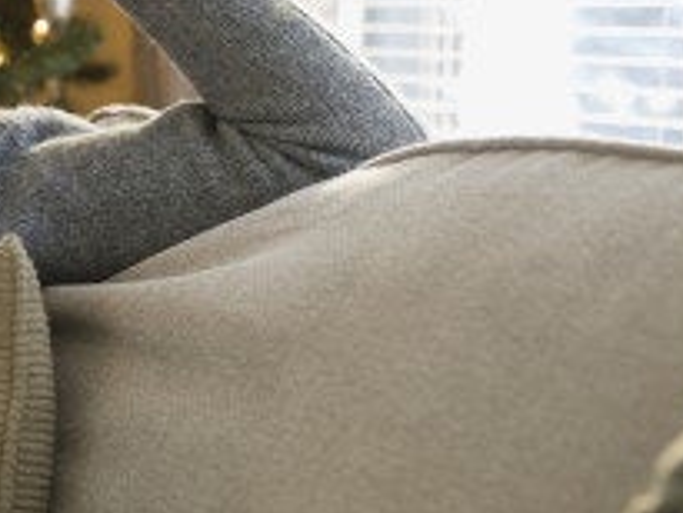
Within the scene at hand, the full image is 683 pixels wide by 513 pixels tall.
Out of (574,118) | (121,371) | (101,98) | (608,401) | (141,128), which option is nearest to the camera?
(608,401)

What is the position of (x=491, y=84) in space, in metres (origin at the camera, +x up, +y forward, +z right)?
(0.25, 2.58, 0.21)

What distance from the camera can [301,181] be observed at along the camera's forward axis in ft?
4.49

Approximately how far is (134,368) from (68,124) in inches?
15.7

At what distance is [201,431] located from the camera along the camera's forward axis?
1.00m

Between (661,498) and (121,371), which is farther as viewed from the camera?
(121,371)

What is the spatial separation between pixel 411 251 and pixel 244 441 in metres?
0.14

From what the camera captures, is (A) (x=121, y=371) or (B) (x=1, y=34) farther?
(B) (x=1, y=34)

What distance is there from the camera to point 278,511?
934 mm

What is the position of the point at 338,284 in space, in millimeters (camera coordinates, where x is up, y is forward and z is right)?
(-16, 1019, -2)

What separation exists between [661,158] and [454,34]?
1.62 meters

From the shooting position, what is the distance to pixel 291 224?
1131 mm

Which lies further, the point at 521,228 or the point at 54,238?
the point at 54,238

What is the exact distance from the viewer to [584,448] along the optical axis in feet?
2.80

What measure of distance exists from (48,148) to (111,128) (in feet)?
0.24

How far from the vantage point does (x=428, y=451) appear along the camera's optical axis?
2.96 feet

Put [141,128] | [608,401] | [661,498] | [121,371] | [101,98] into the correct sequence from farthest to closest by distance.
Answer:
[101,98] > [141,128] > [121,371] > [608,401] > [661,498]

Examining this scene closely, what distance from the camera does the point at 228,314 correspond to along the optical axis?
105cm

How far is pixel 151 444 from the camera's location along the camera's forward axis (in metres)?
1.02

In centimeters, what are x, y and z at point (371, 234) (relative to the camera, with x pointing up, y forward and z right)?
(1, 105, 2)

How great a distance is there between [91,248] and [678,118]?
1.38 m

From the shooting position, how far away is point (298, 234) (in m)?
1.11

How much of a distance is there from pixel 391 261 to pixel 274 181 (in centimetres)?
36
